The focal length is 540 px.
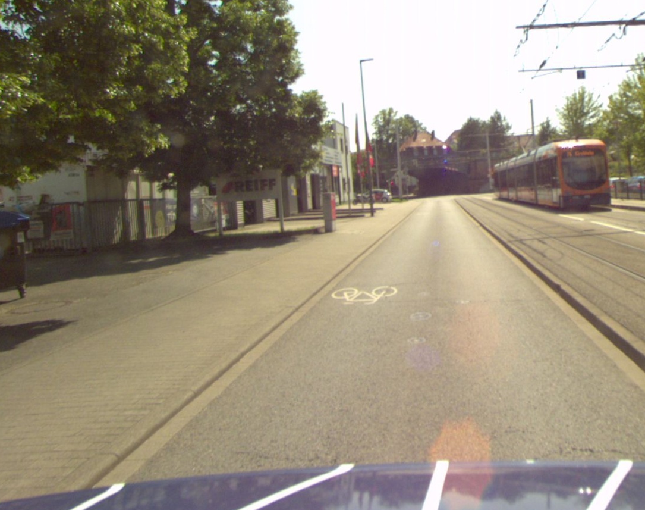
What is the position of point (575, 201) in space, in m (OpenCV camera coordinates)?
(10.90, -2.21, 21.42)

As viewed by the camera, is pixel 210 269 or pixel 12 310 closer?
pixel 12 310

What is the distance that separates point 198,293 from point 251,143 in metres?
9.04

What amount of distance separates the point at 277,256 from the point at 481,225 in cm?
1017

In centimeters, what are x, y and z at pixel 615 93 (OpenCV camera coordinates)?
(2130, -1155, 3477)

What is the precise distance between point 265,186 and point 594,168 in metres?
14.8

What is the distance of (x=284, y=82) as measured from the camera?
1778cm

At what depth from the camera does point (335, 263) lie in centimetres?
1250

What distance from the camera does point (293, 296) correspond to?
903 cm

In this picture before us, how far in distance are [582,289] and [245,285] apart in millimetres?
5778

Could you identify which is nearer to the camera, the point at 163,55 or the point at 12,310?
the point at 163,55

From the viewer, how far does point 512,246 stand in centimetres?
1291

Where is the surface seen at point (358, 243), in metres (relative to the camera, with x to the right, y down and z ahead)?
(1.25, -0.37, 16.70)

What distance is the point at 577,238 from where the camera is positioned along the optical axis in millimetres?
13317

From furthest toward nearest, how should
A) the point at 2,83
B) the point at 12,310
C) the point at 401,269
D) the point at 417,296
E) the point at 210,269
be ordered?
the point at 210,269 > the point at 401,269 > the point at 12,310 > the point at 417,296 > the point at 2,83

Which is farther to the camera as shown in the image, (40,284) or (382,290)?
(40,284)

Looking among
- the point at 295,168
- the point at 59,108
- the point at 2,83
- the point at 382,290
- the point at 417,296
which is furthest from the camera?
the point at 295,168

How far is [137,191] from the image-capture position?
20801mm

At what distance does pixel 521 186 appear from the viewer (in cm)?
3399

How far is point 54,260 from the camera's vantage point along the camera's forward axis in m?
17.9

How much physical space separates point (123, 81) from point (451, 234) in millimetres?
13067

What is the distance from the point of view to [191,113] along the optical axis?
18405 millimetres

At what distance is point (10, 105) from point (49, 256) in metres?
12.7
